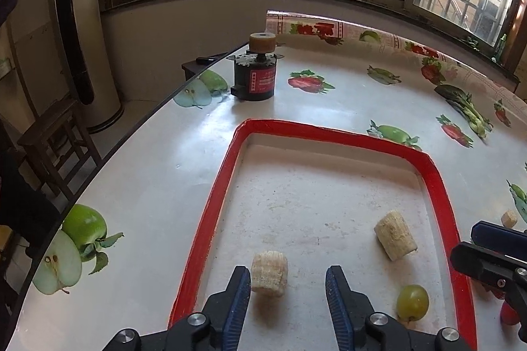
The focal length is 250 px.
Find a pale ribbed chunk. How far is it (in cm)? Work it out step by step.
Pixel: (269, 273)
Edge pixels: (267, 295), (270, 250)
Apparent size = √((270 - 267)² + (295 - 250)²) = 45 px
Physical size ≈ 2.9 cm
Distance = focal length · physical size / apparent size = 250 · 2.9 / 45 = 16.1 cm
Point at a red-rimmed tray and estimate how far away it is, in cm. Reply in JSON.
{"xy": [216, 203], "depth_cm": 17.8}
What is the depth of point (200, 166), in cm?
22.8
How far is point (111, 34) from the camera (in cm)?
109.2
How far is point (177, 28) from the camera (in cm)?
110.9
